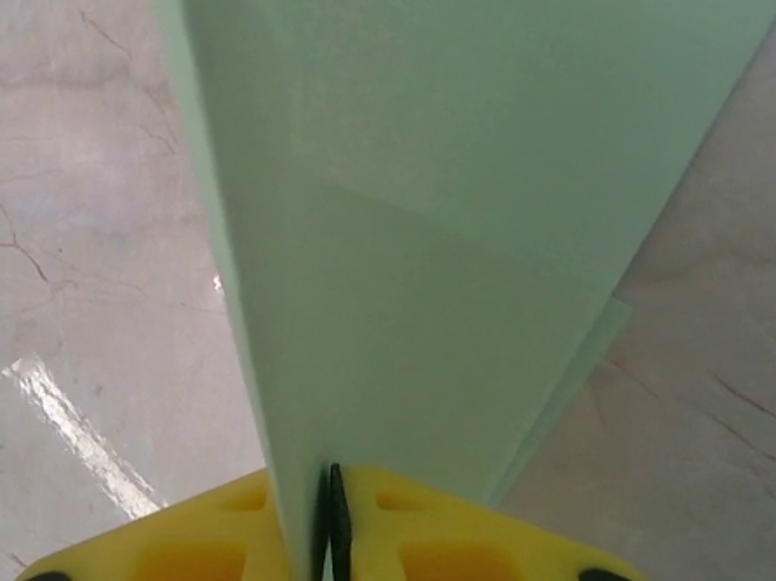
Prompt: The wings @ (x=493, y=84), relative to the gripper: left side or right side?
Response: For alignment with the wings @ (x=493, y=84), the direction of travel is right.

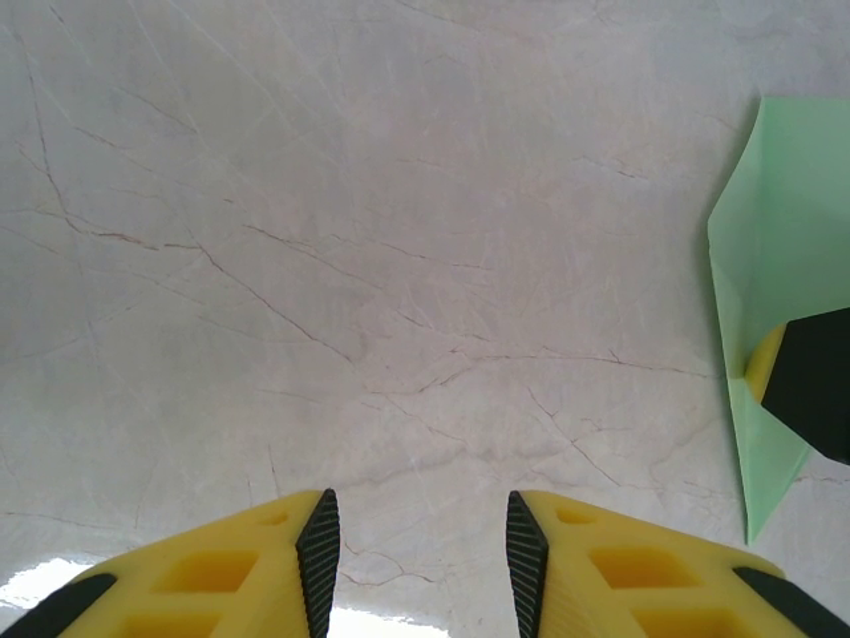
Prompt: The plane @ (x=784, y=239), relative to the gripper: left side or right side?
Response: For alignment with the plane @ (x=784, y=239), the direction of travel is right.

